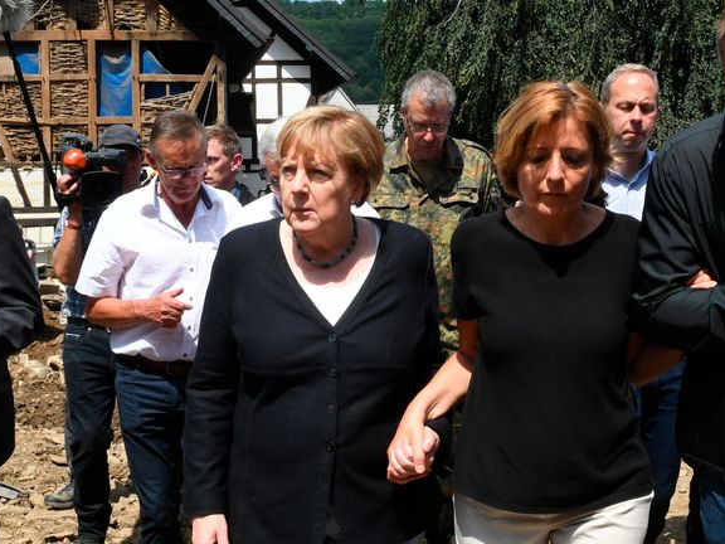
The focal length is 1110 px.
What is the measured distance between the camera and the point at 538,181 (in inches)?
113

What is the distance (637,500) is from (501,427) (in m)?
0.40

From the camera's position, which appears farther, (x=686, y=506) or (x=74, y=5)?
(x=74, y=5)

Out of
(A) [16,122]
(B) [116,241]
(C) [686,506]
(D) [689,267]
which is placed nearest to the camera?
(D) [689,267]

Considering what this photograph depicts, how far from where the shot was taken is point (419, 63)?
18.3 m

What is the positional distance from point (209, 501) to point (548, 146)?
1.33 metres

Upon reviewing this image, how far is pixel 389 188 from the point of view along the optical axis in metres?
5.04

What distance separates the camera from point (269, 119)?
82.3 ft

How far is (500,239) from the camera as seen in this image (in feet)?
9.70

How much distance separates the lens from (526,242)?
2.92 m

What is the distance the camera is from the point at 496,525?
2.93 m

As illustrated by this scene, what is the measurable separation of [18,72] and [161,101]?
23.8 feet

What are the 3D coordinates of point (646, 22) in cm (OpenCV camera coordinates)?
(434, -382, 1688)

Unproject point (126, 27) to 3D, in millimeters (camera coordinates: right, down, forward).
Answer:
(-3865, -4011, 18275)

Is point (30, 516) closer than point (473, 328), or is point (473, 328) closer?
point (473, 328)

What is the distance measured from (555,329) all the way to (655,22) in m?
15.1

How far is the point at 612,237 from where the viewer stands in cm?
294

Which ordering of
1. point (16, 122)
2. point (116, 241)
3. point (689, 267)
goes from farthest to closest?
1. point (16, 122)
2. point (116, 241)
3. point (689, 267)

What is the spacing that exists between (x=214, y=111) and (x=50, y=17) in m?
3.01

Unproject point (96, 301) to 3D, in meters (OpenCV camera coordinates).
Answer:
(-1.13, 0.13, 4.72)

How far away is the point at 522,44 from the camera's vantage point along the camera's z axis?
17.3 m

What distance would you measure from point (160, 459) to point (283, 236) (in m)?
1.95

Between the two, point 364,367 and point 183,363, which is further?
point 183,363
